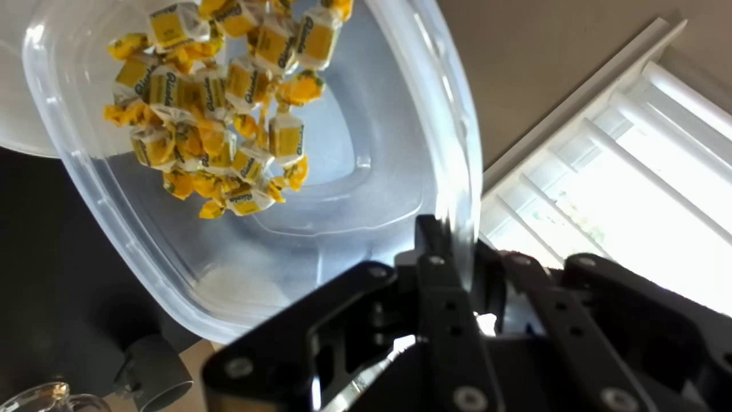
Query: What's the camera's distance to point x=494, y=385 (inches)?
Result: 2.9 in
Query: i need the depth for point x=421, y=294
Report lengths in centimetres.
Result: 10.6 cm
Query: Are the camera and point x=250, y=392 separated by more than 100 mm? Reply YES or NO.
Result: NO
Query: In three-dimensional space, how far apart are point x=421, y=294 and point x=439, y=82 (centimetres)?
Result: 6.9 cm
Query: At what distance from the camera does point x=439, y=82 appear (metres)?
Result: 0.135 m
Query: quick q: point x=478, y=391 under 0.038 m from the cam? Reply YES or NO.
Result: NO
